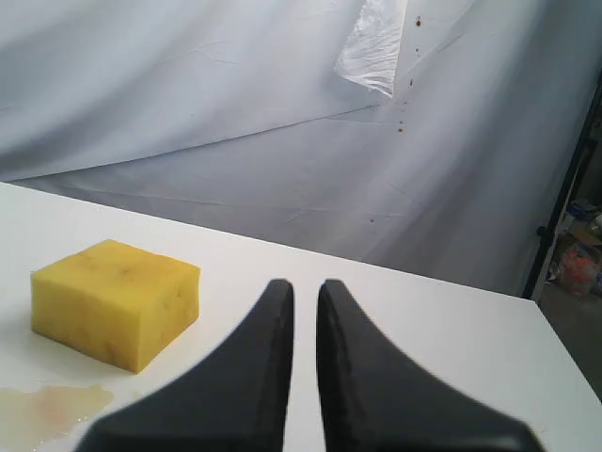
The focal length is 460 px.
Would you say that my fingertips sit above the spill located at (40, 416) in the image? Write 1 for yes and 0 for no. 1.
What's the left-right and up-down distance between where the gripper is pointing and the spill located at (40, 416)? In the plane perpendicular to the gripper's axis, the tool must move to align with the spill located at (40, 416) by 0.197 meters left and 0.200 meters down.
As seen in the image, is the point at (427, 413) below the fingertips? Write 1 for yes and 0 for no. 1.
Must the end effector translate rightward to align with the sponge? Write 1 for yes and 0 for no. 0
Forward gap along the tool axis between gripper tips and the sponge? Only counting the approach direction, the sponge is forward of the fingertip plane by 0.250 meters.
